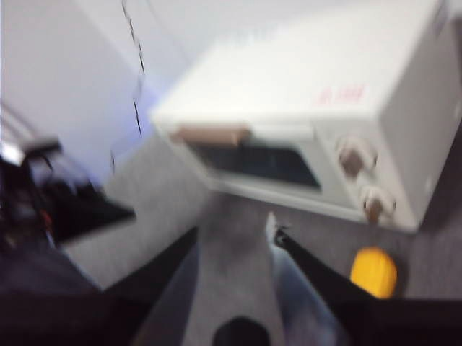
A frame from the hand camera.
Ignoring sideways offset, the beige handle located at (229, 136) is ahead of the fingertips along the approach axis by 221 millimeters.
